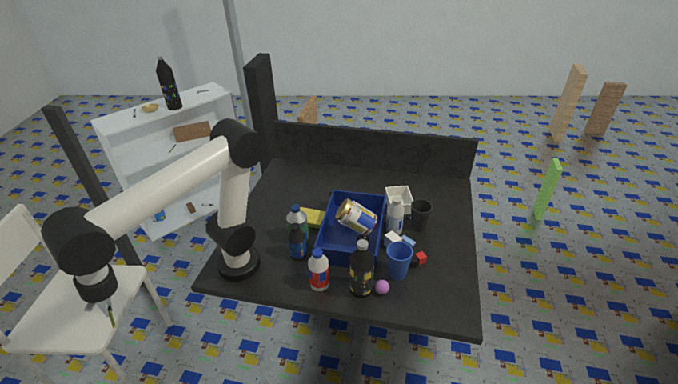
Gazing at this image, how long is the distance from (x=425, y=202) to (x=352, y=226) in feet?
0.955

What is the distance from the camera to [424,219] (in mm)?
1314

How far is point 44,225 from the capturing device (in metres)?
0.782

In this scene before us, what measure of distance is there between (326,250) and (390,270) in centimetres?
20.8

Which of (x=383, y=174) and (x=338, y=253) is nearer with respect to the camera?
(x=338, y=253)

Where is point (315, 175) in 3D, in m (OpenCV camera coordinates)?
(-0.101, -0.070, 1.636)

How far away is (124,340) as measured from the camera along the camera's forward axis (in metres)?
2.024

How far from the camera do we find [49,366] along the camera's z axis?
75.55 inches

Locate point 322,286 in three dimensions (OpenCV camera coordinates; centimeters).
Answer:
(-5.0, 28.4, 115.4)

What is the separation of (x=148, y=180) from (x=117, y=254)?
1.972 meters

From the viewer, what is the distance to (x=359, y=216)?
4.026 ft

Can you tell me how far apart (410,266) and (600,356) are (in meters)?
1.407

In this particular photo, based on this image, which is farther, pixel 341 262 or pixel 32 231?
pixel 32 231

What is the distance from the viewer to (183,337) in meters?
2.032

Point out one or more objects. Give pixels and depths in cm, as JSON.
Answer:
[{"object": "bottle", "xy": [395, 216], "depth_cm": 128.9}, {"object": "cup", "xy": [398, 253], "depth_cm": 120.1}, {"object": "ball", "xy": [381, 286], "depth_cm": 112.9}]

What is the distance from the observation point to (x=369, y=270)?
1.075m

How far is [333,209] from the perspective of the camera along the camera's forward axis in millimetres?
1459

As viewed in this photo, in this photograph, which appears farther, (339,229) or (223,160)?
(339,229)
